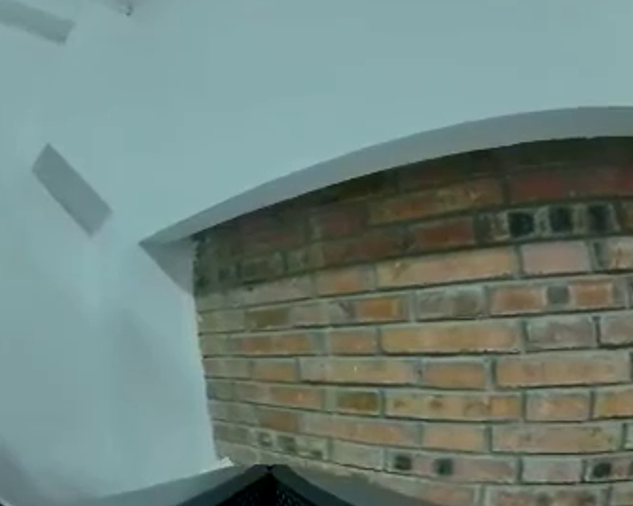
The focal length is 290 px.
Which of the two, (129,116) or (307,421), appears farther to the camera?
(129,116)

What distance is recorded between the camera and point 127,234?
2.002 feet

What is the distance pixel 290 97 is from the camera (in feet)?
1.541

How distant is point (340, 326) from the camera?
21.38 inches

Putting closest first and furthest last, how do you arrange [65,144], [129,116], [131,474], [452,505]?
[452,505] < [131,474] < [65,144] < [129,116]

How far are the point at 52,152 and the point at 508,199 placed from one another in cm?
89.5

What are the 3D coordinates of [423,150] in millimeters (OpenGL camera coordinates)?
(159, 156, -431)

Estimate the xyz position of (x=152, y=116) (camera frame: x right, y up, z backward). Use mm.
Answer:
(-383, 355, -636)

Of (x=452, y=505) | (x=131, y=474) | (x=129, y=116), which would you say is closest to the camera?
(x=452, y=505)

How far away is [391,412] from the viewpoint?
47.1 centimetres

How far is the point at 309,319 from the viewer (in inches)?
22.55

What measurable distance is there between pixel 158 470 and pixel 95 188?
70.5 centimetres

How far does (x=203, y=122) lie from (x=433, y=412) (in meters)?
0.703

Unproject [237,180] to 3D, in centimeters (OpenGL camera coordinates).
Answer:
(-13.3, 12.9, -49.7)

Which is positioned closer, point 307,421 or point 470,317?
point 470,317

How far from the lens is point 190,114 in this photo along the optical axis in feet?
1.897

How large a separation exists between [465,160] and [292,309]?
43.1cm

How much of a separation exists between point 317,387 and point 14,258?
0.749m

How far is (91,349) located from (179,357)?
0.223 meters

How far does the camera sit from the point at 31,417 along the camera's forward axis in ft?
1.181

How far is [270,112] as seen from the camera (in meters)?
0.484

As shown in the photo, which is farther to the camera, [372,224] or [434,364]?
[372,224]

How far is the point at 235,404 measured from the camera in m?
0.619
